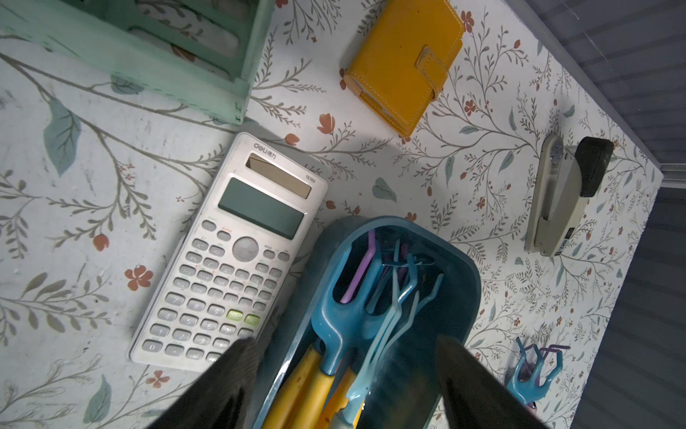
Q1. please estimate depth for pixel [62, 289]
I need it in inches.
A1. Approximately 6.0 inches.

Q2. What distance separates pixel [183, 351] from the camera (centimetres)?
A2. Looks like 17.4 centimetres.

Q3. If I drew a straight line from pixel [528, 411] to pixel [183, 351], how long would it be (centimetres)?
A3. About 20.3 centimetres.

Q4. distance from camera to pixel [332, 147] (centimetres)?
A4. Maybe 20.7 centimetres.

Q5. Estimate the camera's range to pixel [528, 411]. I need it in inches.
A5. The camera is 2.4 inches from pixel [528, 411].

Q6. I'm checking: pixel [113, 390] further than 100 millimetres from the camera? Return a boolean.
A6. true

